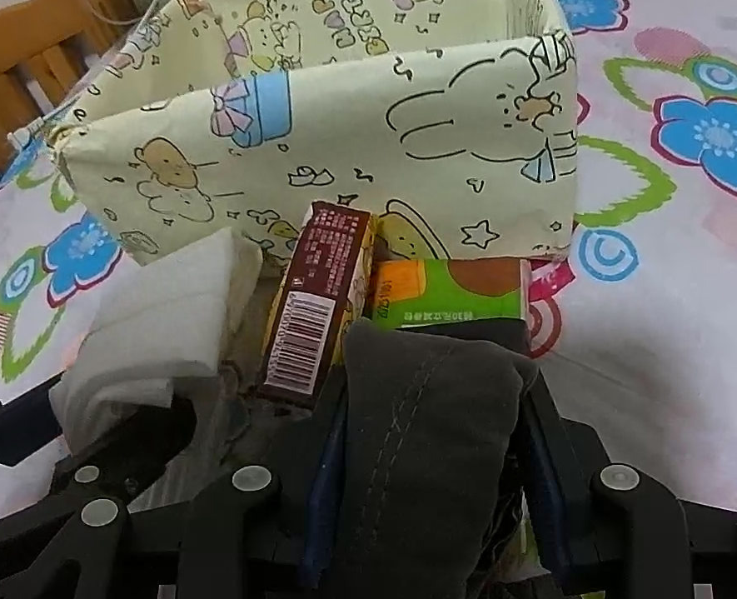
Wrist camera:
Between the dark grey folded cloth at (430, 414) and the folded white cloth at (163, 322), what's closest to the camera?
=> the dark grey folded cloth
Camera-to-spot at (267, 245) range? In m, please.
=> roughly 0.197 m
Let me know whether the spot at (15, 69) is farther from the camera than 0.27 m.
=> yep
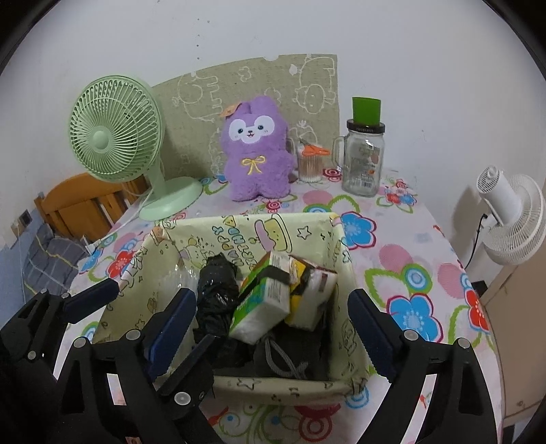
Between the yellow-black pack at (307, 293) and the green desk fan at (119, 136), what's closest to the camera?
=> the yellow-black pack
Camera-to-green tissue pack at (263, 300) range? In m, please.
=> roughly 0.137 m
Let me know whether the spot at (160, 144) is farther from the camera than 0.1 m.
=> yep
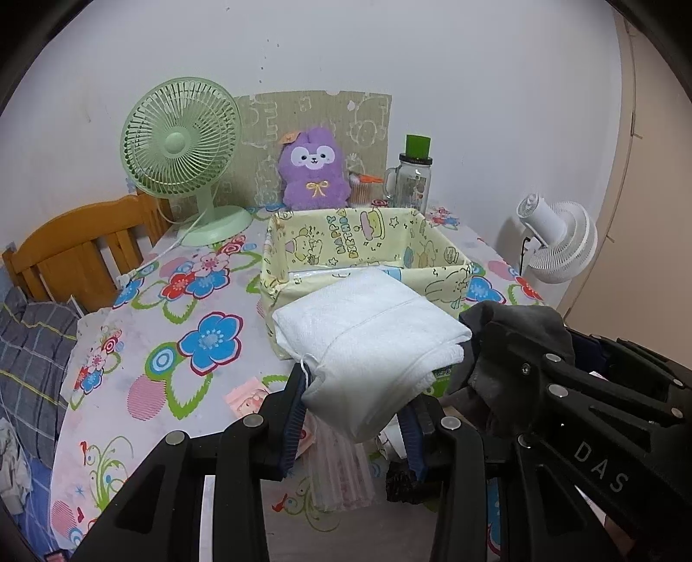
Between the yellow fabric box at (368, 242) and the spot at (573, 370), what's closest to the camera?
=> the spot at (573, 370)
Camera-to-spot at (201, 273) range? In m, please.
=> roughly 0.378 m
Let me know whether the spot at (557, 235) is farther from the camera than 0.9 m.
=> nope
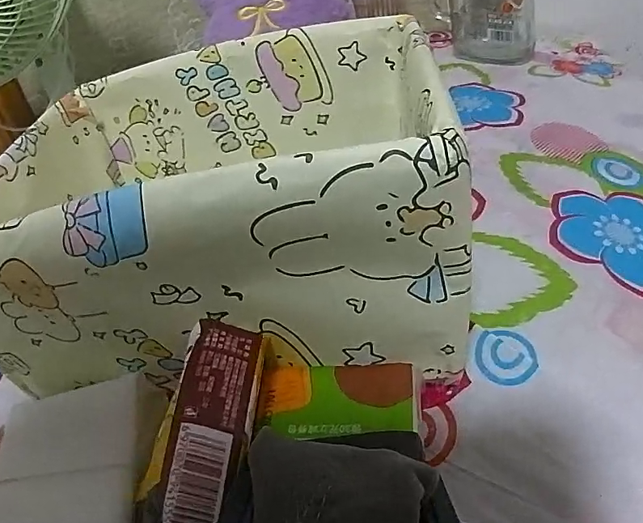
Between the brown snack box at (211, 429) and the green packet at (340, 397), what's closest to the camera?
=> the brown snack box
Camera-to-folded white cloth at (57, 486) range? In m, please.
=> roughly 0.130 m
Let me know whether the spot at (164, 156) is farther from the camera than 0.15 m.
=> yep
